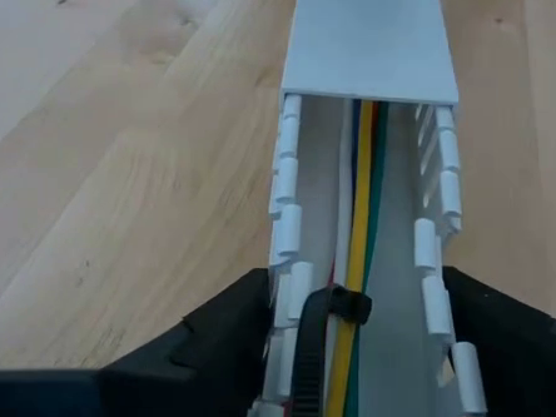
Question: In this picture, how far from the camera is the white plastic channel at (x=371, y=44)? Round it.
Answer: About 11cm.

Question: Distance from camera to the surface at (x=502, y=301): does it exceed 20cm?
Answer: No.

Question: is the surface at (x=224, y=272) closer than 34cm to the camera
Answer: Yes.

